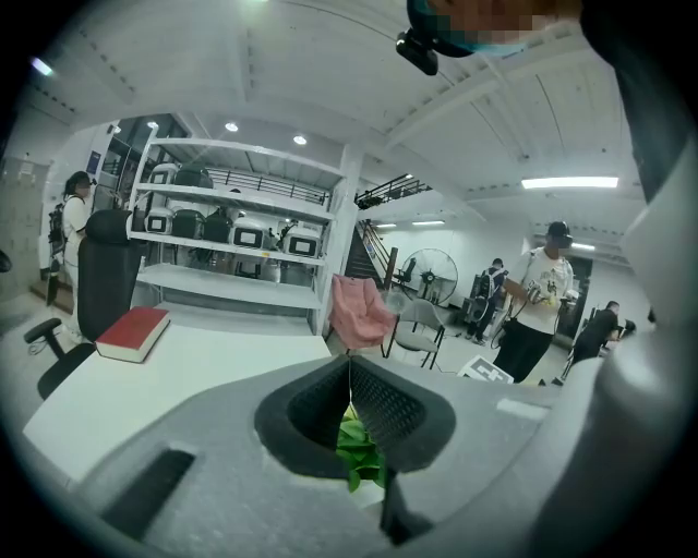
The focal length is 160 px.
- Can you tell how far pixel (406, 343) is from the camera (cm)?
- 146.7 centimetres
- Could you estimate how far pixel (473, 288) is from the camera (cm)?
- 352.0 centimetres
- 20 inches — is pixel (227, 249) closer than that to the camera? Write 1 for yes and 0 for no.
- 0
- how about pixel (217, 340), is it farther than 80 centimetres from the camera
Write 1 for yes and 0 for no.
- 0
